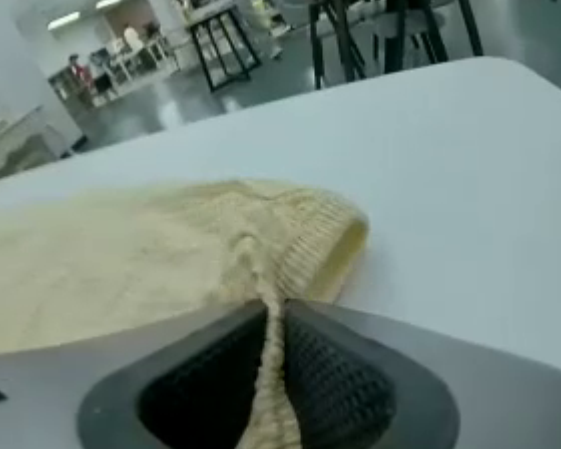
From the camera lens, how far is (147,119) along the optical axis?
3128 millimetres

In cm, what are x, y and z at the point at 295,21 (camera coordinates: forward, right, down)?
(156.6, 9.5, -122.5)

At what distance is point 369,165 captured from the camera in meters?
0.203

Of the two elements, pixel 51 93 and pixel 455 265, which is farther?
pixel 51 93

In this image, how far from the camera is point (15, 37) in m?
2.466

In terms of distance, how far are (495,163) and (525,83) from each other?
0.110m

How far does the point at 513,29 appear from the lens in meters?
1.738

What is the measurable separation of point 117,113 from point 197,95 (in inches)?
68.24

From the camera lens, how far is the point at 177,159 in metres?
0.311

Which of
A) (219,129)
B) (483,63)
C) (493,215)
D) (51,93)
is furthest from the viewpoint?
(51,93)

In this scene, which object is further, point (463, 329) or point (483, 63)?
point (483, 63)

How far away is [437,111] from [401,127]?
0.034 metres

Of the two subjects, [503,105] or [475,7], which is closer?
[503,105]

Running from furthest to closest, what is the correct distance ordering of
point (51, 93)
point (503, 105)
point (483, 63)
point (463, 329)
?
1. point (51, 93)
2. point (483, 63)
3. point (503, 105)
4. point (463, 329)

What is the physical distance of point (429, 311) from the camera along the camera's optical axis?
0.130 metres

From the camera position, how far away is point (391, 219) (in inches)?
6.63

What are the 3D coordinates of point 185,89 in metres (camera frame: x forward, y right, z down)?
(3.489, -1.232, -1.684)

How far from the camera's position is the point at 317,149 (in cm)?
23.6

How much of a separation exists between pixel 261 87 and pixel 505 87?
2621mm

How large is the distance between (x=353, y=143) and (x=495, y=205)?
0.113 m

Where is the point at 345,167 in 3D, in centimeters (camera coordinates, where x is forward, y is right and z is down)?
(21.0, 4.7, -4.0)

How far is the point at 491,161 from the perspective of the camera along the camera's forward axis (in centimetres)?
16.6

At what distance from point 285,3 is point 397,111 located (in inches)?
72.07
